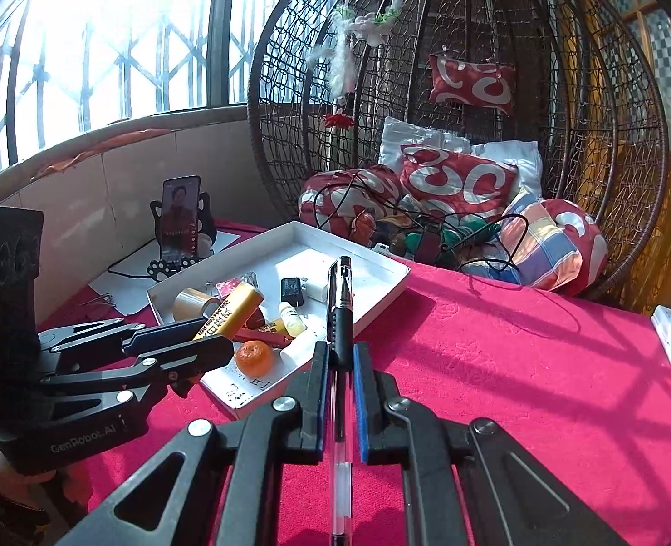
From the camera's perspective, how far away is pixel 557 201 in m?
0.45

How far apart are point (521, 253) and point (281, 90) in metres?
0.69

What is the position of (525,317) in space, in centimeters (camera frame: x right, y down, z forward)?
(28.5, 6.7, 34.8)

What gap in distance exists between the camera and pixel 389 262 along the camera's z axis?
0.41m

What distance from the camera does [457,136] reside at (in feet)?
2.85

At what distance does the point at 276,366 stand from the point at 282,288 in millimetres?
123

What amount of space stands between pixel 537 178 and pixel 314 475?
0.94 m

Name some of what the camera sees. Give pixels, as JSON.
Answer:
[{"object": "black-capped clear pen", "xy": [340, 324]}]

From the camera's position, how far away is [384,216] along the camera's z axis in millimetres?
643

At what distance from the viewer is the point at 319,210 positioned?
54.6 cm

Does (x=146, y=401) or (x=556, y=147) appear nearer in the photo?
(x=146, y=401)

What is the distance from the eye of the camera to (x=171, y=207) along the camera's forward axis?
411mm

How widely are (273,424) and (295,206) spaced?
0.59 m

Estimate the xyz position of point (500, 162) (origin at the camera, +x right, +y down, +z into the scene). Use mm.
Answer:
(530, -360, 740)

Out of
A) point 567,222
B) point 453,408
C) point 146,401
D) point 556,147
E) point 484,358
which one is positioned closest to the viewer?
point 146,401

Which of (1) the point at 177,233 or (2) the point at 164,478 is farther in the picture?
(1) the point at 177,233

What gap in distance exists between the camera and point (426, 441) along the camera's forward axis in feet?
0.21

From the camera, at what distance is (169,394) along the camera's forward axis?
249 mm
